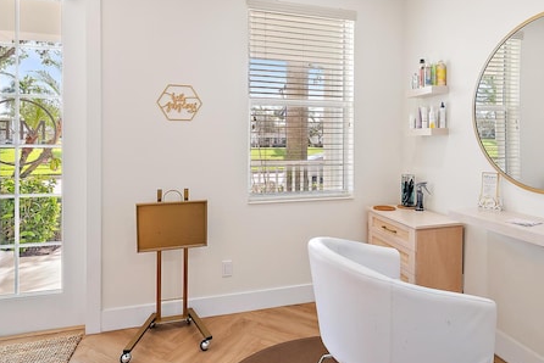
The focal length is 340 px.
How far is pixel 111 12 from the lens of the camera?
2388 millimetres

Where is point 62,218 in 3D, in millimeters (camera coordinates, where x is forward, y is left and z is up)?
(2542, 1475, -251)

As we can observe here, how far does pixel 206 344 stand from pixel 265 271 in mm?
731

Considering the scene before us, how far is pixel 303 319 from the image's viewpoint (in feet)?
8.92

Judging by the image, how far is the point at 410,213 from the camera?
268 cm

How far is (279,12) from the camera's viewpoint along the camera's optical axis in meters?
2.68

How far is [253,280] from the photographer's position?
9.39ft

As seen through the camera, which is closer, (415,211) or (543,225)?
(543,225)

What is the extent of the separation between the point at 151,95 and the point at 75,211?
0.99m

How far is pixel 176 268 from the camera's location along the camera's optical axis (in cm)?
269

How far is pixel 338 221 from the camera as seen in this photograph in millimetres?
2994

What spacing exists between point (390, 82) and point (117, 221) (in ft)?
8.22

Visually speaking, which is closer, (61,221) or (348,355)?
(348,355)

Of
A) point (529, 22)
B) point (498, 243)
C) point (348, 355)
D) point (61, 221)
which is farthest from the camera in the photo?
point (61, 221)

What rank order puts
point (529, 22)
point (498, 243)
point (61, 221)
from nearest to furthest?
1. point (529, 22)
2. point (498, 243)
3. point (61, 221)

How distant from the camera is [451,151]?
2.49 metres

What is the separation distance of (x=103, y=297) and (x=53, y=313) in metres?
0.38

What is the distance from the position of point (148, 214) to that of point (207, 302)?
88cm

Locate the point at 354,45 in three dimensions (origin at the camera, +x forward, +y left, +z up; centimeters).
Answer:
(285, -72, 118)

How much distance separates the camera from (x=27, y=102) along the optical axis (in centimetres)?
243

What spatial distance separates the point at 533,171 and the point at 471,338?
114 centimetres

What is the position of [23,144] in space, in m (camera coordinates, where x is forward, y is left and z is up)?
(2.45, 1.71, 0.27)

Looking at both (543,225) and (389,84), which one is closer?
(543,225)
